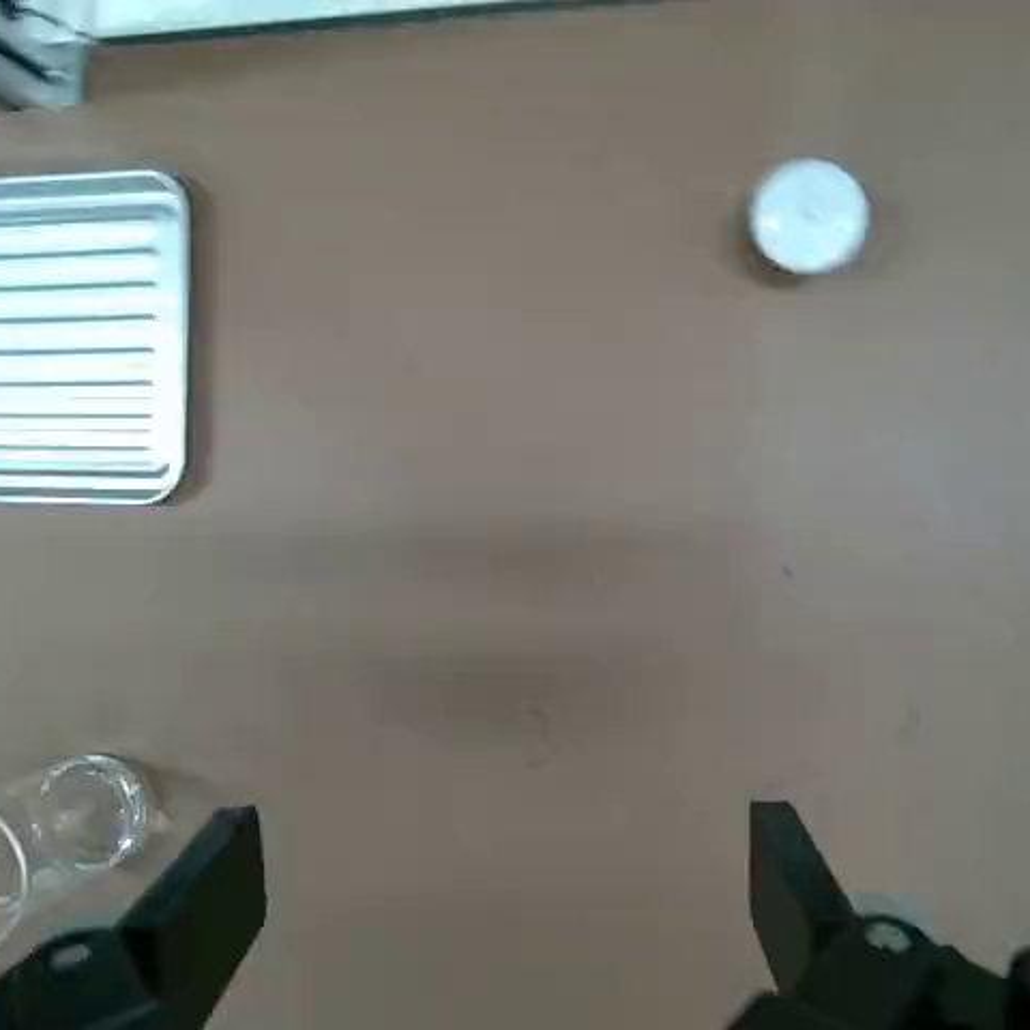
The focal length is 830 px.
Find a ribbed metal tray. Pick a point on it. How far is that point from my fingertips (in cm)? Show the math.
Where the fingertips would meet: pixel (512, 809), depth ~ 15.6 cm
Ribbed metal tray: pixel (28, 299), depth ~ 51.2 cm
Ahead = object depth - fingertip depth = 51.2 - 15.6 = 35.6 cm
Right of the fingertips ~ -32.1 cm
Down from the fingertips ~ -19.1 cm
Straight-line distance = sqrt(ahead**2 + right**2 + down**2) = sqrt(35.6**2 + (-32.1)**2 + (-19.1)**2) = 51.6 cm
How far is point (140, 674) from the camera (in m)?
0.507
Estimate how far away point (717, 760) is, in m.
0.443
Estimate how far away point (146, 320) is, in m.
0.496
